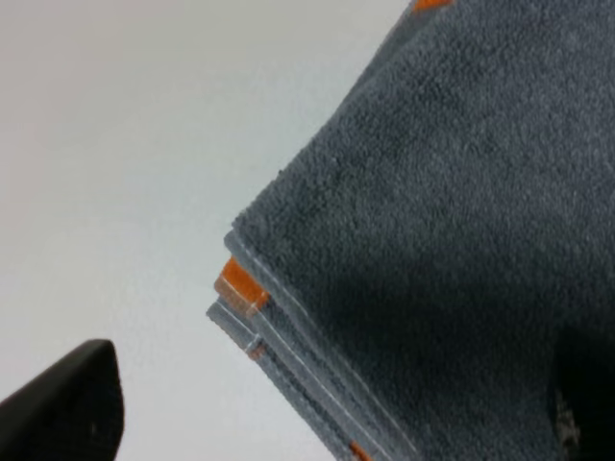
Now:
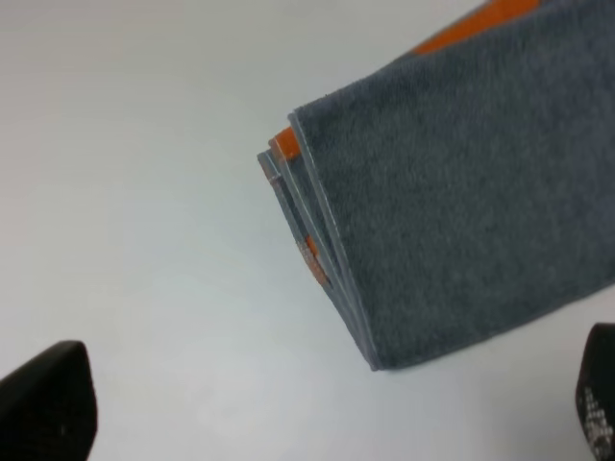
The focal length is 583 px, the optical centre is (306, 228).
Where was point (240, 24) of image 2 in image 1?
[90, 87]
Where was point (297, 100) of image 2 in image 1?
[234, 188]
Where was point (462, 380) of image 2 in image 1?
out of view
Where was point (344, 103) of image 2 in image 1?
[317, 179]
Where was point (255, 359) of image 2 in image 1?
out of view
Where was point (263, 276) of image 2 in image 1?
out of view
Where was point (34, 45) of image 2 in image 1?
out of view
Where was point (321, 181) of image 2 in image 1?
[334, 347]
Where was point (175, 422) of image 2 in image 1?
out of view
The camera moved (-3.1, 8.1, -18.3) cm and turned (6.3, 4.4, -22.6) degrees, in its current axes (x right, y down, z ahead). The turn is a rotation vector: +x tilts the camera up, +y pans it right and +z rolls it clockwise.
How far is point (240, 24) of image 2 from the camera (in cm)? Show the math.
Same point in image 1: (90, 87)
Lens distortion: small
Without the rotation = (90, 87) rotated by (-6.3, -4.4, 22.6) degrees = (105, 69)
Parallax in x = 105 − 240 = -135 px
Pixels from centre = 105 − 306 = -201 px
Depth = (focal length × move right − pixels from centre × move ahead) ÷ parallax = (583 × (-3.1) − (-201) × (-18.3)) ÷ (-135) = (-1807.3 − 3678.3) ÷ (-135) = -5485.6 ÷ (-135) = 40.6 cm
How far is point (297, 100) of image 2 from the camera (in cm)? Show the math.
Same point in image 1: (234, 188)
Lens distortion: small
Without the rotation = (234, 188) rotated by (-6.3, -4.4, 22.6) degrees = (198, 217)
Parallax in y = 217 − 100 = 117 px
Pixels from centre = 217 − 228 = -11 px
Depth = (focal length × move down − pixels from centre × move ahead) ÷ parallax = (583 × 8.1 − (-11) × (-18.3)) ÷ 117 = (4722.3 − 201.3) ÷ 117 = 4521 ÷ 117 = 38.6 cm
